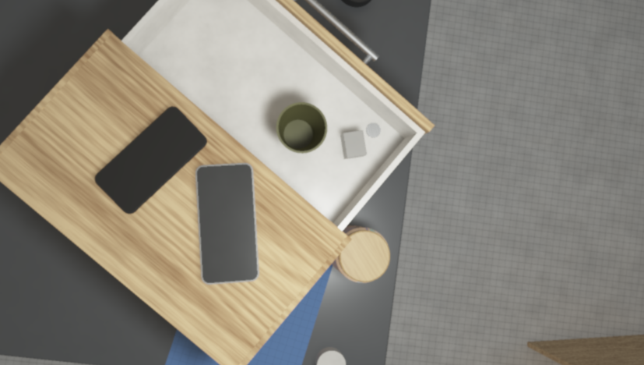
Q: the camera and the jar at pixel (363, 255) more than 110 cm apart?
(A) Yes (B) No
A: B
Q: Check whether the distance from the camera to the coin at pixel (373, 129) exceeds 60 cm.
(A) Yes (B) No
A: A
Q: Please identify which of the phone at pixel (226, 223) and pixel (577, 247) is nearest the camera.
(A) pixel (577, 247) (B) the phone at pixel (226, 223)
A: B
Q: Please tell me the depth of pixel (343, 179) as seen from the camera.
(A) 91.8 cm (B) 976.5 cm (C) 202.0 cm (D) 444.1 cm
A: A
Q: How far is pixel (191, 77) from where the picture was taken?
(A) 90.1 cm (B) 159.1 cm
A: A
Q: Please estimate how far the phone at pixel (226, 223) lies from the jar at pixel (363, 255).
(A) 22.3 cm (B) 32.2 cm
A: A
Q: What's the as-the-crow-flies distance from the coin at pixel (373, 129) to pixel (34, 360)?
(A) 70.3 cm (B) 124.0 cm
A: B
